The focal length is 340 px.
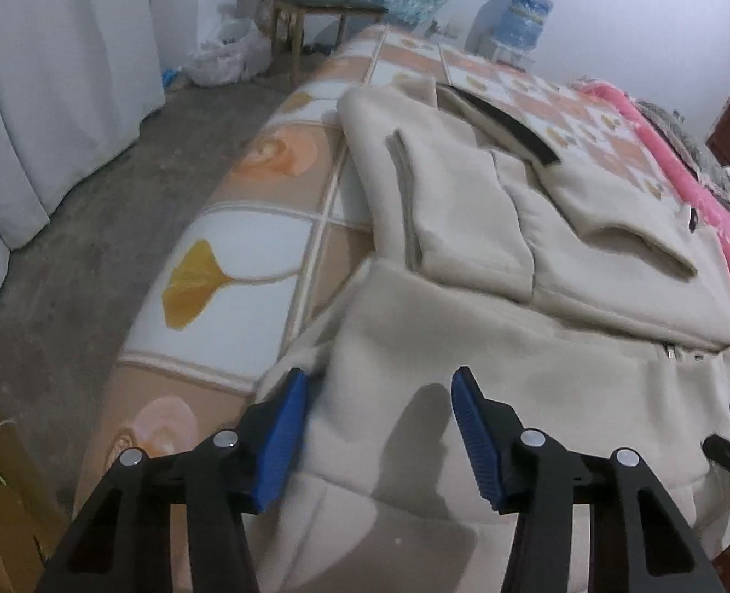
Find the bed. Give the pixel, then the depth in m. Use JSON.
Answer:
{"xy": [247, 229], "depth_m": 0.169}

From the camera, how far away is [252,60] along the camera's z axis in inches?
46.95

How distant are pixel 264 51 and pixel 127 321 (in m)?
1.32

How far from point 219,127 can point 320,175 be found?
1091mm

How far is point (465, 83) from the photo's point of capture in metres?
0.37

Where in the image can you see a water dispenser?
[521, 15]

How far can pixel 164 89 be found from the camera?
1142mm

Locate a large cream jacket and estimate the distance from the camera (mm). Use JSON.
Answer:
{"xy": [516, 293], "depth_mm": 161}

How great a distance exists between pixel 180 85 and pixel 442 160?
1.62 metres

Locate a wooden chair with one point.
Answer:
[325, 4]

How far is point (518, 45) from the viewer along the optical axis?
1312mm

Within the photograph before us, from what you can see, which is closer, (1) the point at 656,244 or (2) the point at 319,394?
(2) the point at 319,394

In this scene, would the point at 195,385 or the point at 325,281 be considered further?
the point at 325,281

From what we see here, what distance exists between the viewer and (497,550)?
0.10m

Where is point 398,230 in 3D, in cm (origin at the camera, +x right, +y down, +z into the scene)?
(1.6, -3.2, 16.1)

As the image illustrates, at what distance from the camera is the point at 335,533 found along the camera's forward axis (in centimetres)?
9.5

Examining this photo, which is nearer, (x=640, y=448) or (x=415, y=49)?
(x=640, y=448)

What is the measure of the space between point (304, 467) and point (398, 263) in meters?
0.10

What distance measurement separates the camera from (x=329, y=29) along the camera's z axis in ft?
4.72

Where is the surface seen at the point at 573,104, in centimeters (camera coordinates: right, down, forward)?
(38.1, -35.8, 46.2)

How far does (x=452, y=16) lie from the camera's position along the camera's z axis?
54.38 inches
